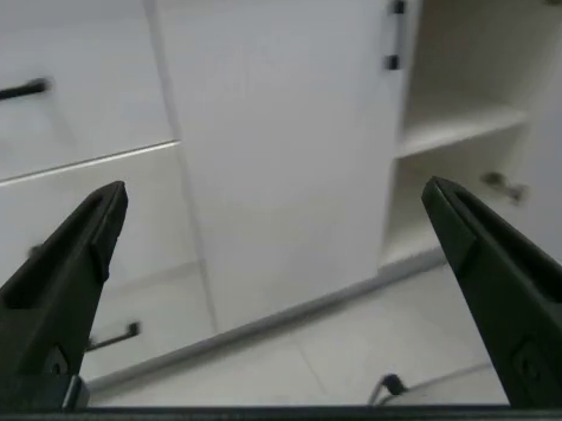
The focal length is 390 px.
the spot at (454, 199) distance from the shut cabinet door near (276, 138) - 51.0 centimetres
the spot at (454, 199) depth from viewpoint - 12.5 centimetres
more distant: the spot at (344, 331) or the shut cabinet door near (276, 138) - the spot at (344, 331)
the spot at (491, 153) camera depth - 97.9 centimetres
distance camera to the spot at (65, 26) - 42.6 centimetres
